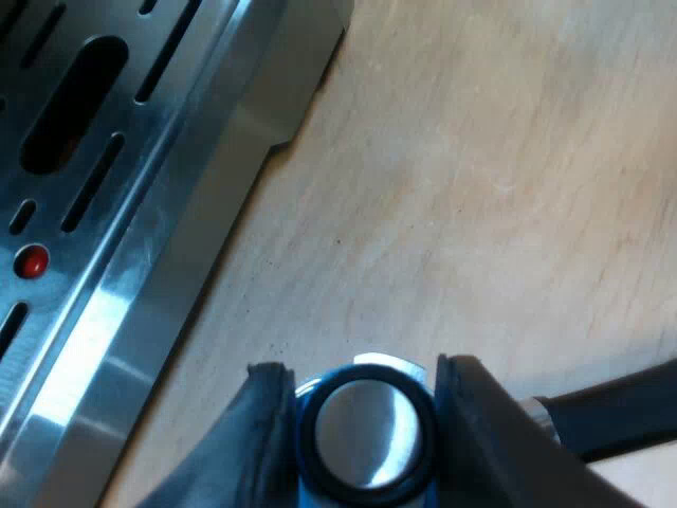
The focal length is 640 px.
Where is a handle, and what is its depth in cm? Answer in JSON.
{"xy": [619, 410], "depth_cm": 18.6}
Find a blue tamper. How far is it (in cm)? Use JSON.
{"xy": [364, 443], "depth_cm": 10.5}
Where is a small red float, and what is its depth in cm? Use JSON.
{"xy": [32, 261], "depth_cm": 19.0}
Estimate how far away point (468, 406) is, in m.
0.096
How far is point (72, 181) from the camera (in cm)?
19.8
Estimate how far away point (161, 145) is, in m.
0.200
